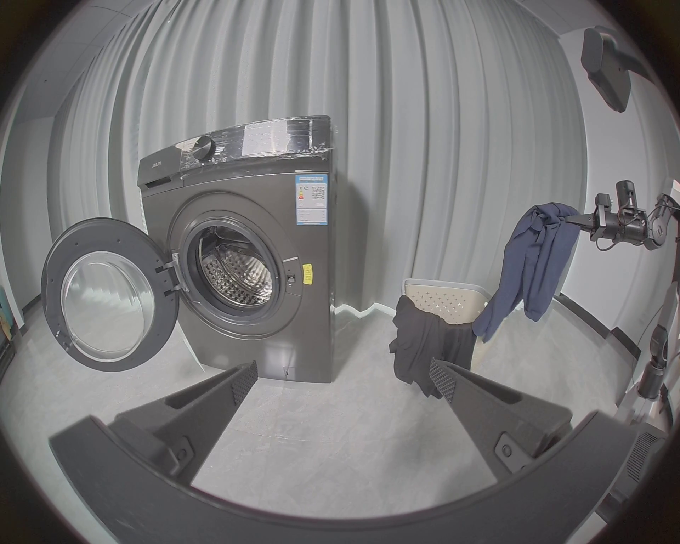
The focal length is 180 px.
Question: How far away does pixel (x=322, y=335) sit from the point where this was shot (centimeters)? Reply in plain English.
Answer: Seen from the camera, pixel (x=322, y=335) lies at a depth of 53.6 cm.

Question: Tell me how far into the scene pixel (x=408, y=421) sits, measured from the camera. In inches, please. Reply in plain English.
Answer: The range from the camera to pixel (x=408, y=421) is 19.9 in.

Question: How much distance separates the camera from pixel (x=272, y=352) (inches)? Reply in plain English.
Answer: Along the camera's viewing axis, pixel (x=272, y=352) is 22.5 in out.

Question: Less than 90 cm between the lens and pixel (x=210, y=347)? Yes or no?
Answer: Yes.

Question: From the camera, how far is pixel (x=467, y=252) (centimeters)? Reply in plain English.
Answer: The distance between the lens and pixel (x=467, y=252) is 96.7 cm.

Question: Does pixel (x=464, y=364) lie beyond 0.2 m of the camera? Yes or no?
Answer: Yes.

